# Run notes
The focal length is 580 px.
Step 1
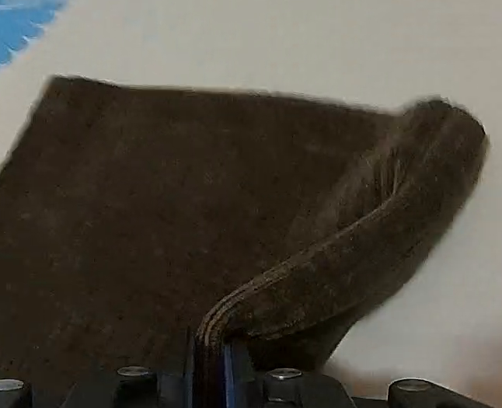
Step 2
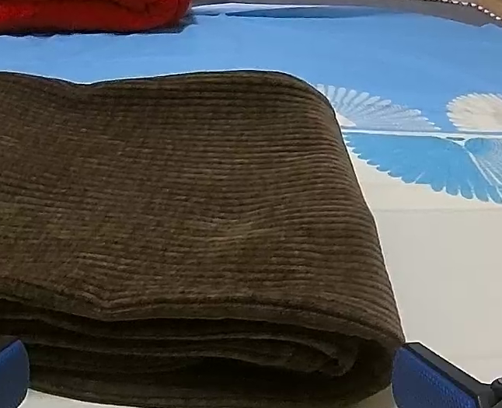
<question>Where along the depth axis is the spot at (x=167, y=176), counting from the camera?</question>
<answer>378mm</answer>
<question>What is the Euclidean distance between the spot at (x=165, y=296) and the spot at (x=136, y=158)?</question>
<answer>159mm</answer>
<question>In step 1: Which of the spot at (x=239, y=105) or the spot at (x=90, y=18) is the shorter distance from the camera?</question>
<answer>the spot at (x=239, y=105)</answer>
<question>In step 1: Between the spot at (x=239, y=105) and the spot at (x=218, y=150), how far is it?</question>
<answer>25mm</answer>
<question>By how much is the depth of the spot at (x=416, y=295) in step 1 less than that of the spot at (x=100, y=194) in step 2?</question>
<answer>177mm</answer>
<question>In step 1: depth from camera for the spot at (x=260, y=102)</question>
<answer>251mm</answer>
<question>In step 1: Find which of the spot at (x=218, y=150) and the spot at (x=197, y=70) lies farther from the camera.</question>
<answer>the spot at (x=197, y=70)</answer>
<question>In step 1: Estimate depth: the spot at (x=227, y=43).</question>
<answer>288mm</answer>
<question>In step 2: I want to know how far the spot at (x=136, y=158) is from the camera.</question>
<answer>391mm</answer>
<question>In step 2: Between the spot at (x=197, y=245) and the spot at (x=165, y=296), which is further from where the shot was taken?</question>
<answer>the spot at (x=197, y=245)</answer>
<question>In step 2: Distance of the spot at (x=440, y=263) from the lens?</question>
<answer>403mm</answer>
